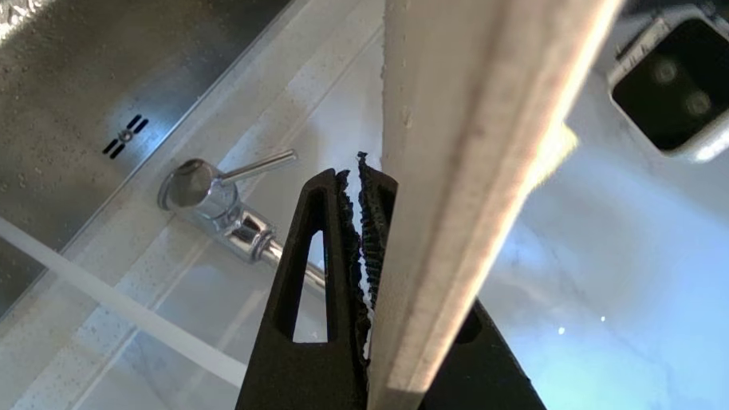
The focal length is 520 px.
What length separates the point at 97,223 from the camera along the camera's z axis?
445mm

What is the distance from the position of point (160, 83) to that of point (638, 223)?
1.856ft

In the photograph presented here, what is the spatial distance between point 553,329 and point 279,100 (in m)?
0.41

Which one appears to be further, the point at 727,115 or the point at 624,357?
the point at 624,357

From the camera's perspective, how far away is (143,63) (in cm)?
50.3

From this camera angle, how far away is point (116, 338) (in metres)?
0.50

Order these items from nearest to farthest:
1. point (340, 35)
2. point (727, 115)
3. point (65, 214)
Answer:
point (727, 115)
point (65, 214)
point (340, 35)

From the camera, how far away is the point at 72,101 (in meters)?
0.47

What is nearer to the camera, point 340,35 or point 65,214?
point 65,214

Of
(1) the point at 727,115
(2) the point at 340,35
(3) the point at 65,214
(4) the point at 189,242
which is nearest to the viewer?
(1) the point at 727,115

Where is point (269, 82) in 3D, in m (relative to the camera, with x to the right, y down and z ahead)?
(-0.110, -0.141, 0.586)

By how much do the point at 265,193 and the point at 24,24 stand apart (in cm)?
30.3

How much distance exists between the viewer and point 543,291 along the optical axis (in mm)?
604

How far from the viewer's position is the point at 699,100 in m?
0.24

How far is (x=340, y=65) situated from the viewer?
66.9 cm

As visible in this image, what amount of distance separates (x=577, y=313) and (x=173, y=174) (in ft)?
1.48

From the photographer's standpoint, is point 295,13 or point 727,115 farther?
point 295,13

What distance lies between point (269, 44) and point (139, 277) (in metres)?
0.28

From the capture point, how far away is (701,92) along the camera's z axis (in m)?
0.23

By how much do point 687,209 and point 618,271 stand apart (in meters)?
0.12

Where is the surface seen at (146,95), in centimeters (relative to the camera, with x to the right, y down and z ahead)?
(-21.7, -10.9, 49.3)

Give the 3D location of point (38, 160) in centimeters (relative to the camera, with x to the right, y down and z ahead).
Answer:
(-30.3, -4.1, 45.0)

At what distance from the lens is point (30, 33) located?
484 mm
